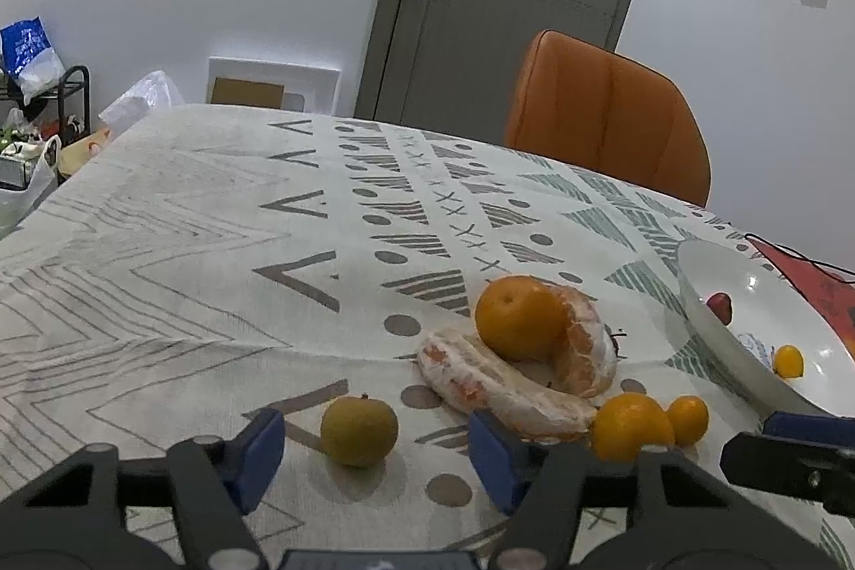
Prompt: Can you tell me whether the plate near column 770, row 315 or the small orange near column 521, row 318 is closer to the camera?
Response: the small orange

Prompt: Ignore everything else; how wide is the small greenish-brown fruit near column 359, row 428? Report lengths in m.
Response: 0.027 m

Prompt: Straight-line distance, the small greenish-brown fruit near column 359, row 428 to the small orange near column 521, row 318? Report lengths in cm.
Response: 9.7 cm

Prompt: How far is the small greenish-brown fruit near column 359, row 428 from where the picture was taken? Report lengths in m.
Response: 0.161 m

